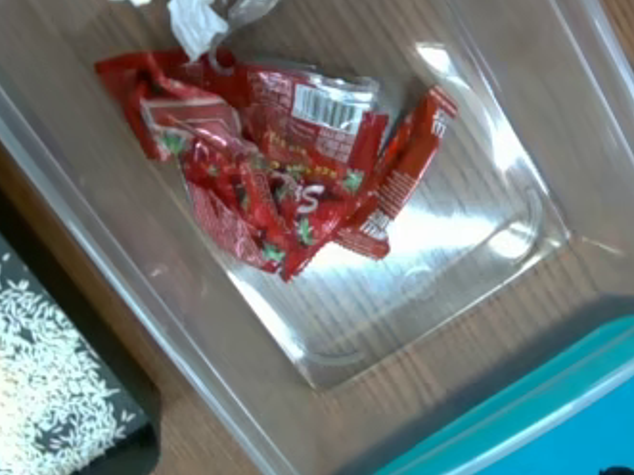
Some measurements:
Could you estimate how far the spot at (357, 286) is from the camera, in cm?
Estimated at 32.4 cm.

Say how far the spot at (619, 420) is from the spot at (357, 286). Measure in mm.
Roughly 167 mm.

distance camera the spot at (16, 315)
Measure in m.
The depth is 0.312 m.

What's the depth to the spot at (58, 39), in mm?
I'd estimate 292 mm.

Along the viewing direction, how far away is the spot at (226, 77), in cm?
28.6 cm, roughly.

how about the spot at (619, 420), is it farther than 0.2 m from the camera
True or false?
True.

